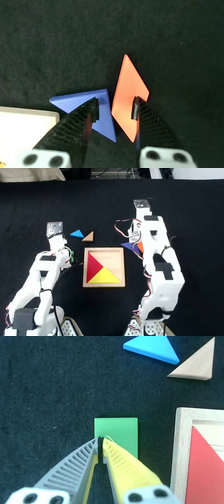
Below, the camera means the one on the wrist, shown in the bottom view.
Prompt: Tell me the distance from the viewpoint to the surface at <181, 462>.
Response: 0.130 m

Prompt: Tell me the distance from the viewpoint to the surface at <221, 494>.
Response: 0.130 m

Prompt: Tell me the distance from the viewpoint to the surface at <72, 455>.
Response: 0.104 m

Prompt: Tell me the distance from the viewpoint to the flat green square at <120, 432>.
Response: 0.127 m

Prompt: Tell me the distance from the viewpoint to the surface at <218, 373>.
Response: 0.135 m

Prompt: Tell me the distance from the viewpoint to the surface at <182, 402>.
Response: 0.135 m

